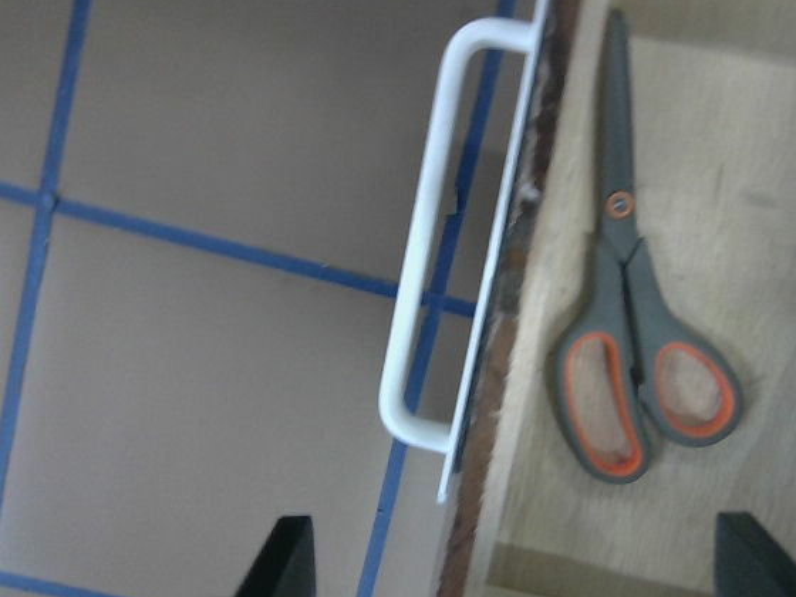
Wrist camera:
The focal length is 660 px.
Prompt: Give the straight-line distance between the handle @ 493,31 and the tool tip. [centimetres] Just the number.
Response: 17.6

